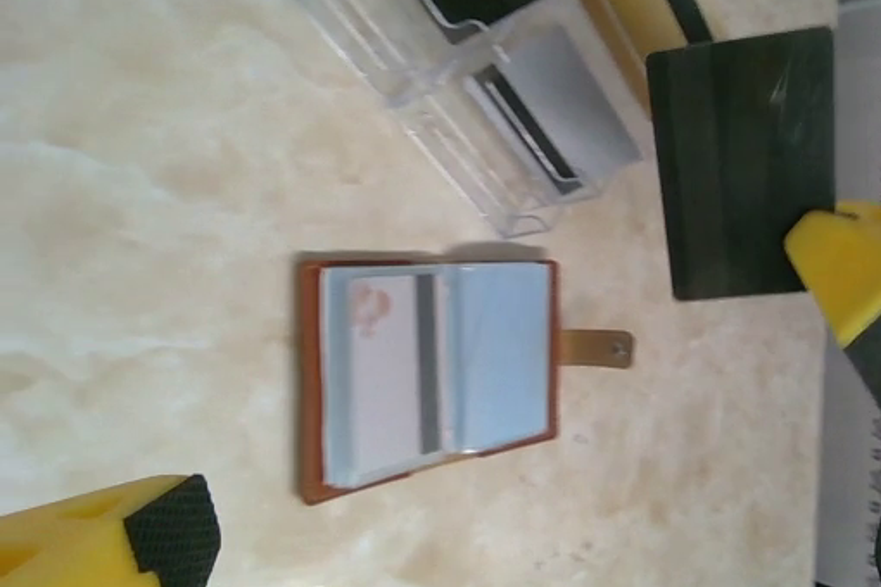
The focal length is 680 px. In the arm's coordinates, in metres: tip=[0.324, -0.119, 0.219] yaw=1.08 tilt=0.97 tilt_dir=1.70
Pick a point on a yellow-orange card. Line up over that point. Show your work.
Yellow-orange card: at (648, 2)
Spot straight below the gripper: (77, 382)
Offset right in the picture ≈ 0.198 m
Offset up in the picture ≈ 0.169 m
Picture right, in the arm's axes = (cos(yaw), sin(yaw)) = (cos(1.08), sin(1.08)) = (0.471, 0.882)
Picture up, in the arm's axes = (-sin(yaw), cos(yaw)) = (-0.882, 0.471)
Move = offset right · picture right + offset up · picture up = 0.198 · (0.471, 0.882) + 0.169 · (-0.882, 0.471) = (-0.056, 0.254) m
New position = tip + move = (0.324, -0.119) + (-0.056, 0.254) = (0.268, 0.135) m
Distance to move = √((-0.056)² + 0.254²) = 0.260 m
Lined up already (within 0.02 m)? 0.260 ≥ 0.02, so no
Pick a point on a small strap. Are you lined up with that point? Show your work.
Small strap: at (596, 347)
Spot straight below the gripper: (77, 382)
Offset right in the picture ≈ 0.244 m
Offset up in the picture ≈ 0.001 m
Picture right, in the arm's axes = (cos(yaw), sin(yaw)) = (cos(1.08), sin(1.08)) = (0.471, 0.882)
Picture up, in the arm's axes = (-sin(yaw), cos(yaw)) = (-0.882, 0.471)
Move = offset right · picture right + offset up · picture up = 0.244 · (0.471, 0.882) + 0.001 · (-0.882, 0.471) = (0.114, 0.216) m
New position = tip + move = (0.324, -0.119) + (0.114, 0.216) = (0.438, 0.097) m
Distance to move = √(0.114² + 0.216²) = 0.244 m
Lined up (within 0.02 m)? 0.244 ≥ 0.02, so no
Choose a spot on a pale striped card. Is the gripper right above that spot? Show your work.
Pale striped card: at (389, 365)
Spot straight below the gripper: (77, 382)
Offset right in the picture ≈ 0.120 m
Offset up in the picture ≈ -0.002 m
Picture right, in the arm's axes = (cos(yaw), sin(yaw)) = (cos(1.08), sin(1.08)) = (0.471, 0.882)
Picture up, in the arm's axes = (-sin(yaw), cos(yaw)) = (-0.882, 0.471)
Move = offset right · picture right + offset up · picture up = 0.120 · (0.471, 0.882) + (-0.002) · (-0.882, 0.471) = (0.058, 0.105) m
New position = tip + move = (0.324, -0.119) + (0.058, 0.105) = (0.382, -0.014) m
Distance to move = √(0.058² + 0.105²) = 0.120 m
Lined up (within 0.02 m)? 0.120 ≥ 0.02, so no
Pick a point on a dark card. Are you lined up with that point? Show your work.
Dark card: at (743, 166)
Spot straight below the gripper: (77, 382)
Offset right in the picture ≈ 0.129 m
Offset up in the picture ≈ 0.071 m
Picture right, in the arm's axes = (cos(yaw), sin(yaw)) = (cos(1.08), sin(1.08)) = (0.471, 0.882)
Picture up, in the arm's axes = (-sin(yaw), cos(yaw)) = (-0.882, 0.471)
Move = offset right · picture right + offset up · picture up = 0.129 · (0.471, 0.882) + 0.071 · (-0.882, 0.471) = (-0.002, 0.147) m
New position = tip + move = (0.324, -0.119) + (-0.002, 0.147) = (0.322, 0.028) m
Distance to move = √((-0.002)² + 0.147²) = 0.147 m
Lined up (within 0.02 m)? 0.147 ≥ 0.02, so no
